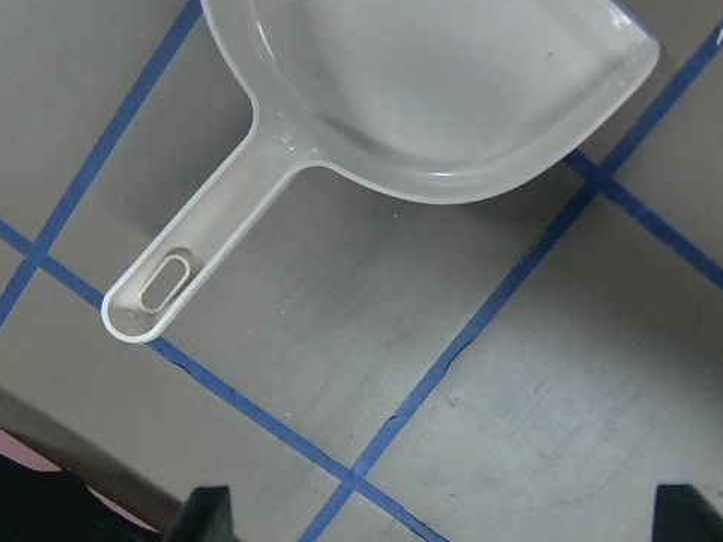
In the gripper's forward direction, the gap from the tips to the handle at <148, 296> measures 17.4 centimetres.
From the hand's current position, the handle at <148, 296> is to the left.
